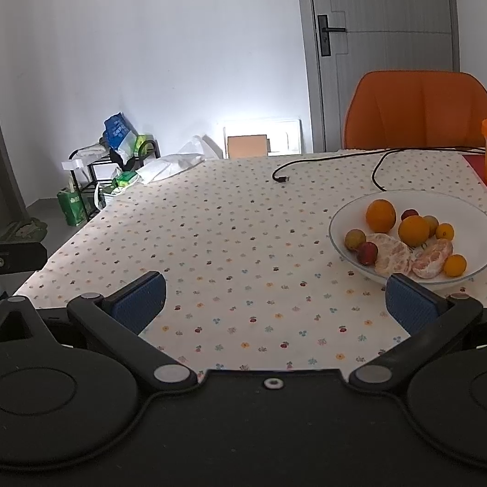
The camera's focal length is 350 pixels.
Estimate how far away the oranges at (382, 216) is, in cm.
45.2
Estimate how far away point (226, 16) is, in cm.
173.9
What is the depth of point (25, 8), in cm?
177.3
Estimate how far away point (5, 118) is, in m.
2.172
